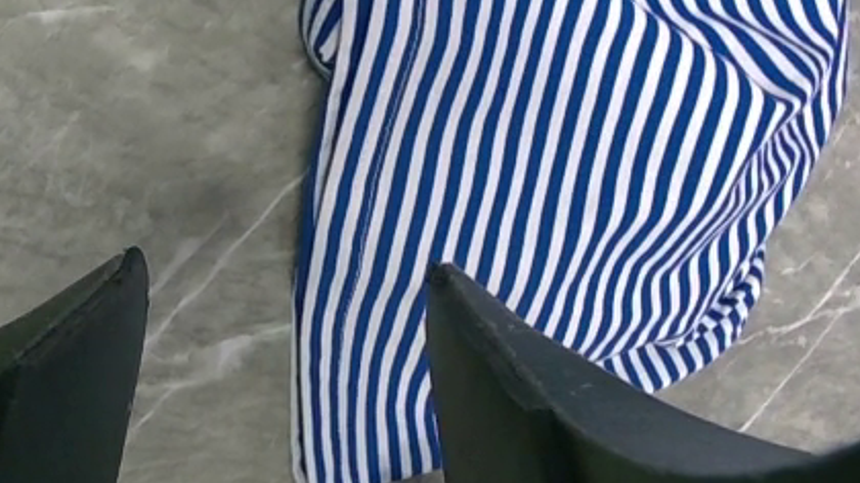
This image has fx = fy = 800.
Left of the end effector or right of it, where's the striped cloth at (576, 27)?
Right.
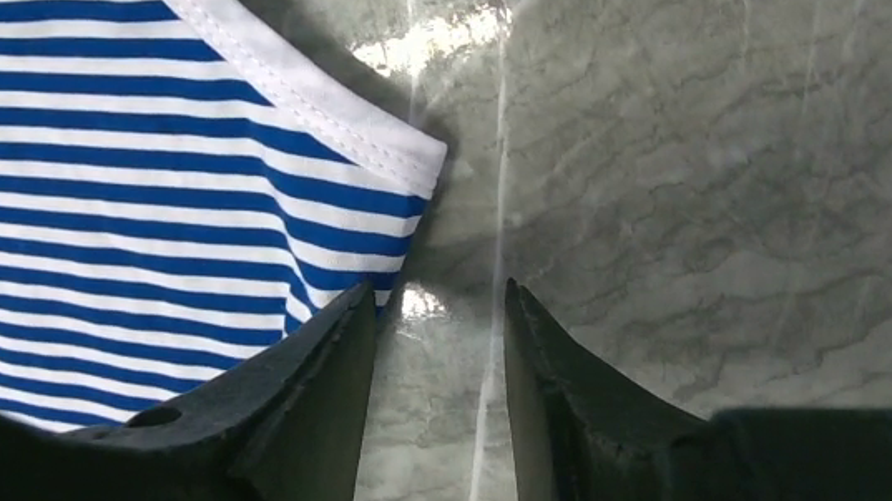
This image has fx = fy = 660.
Left of the end effector or right of it, where's the striped cloth at (150, 189)?
Left.
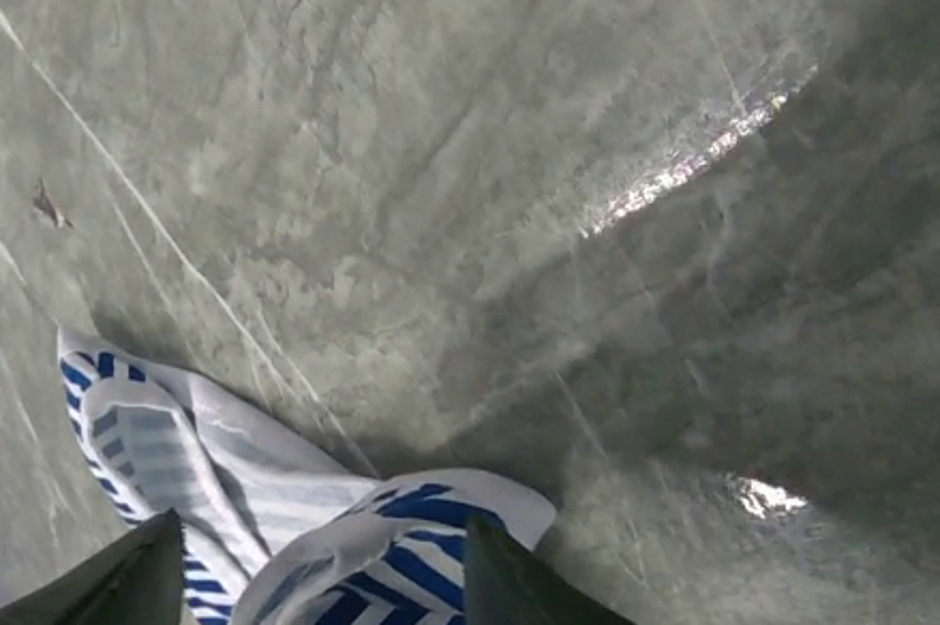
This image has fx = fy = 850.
Left of the end effector or right of it, where's the striped cloth at (170, 444)?
Left.
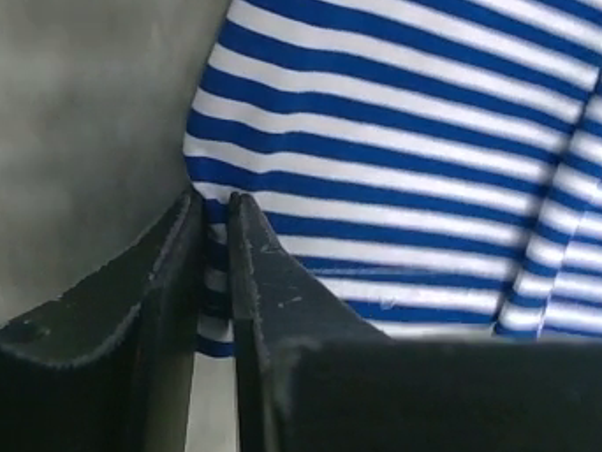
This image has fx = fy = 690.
Left of the end effector or right of it, where's the striped cloth at (514, 23)?
Right.
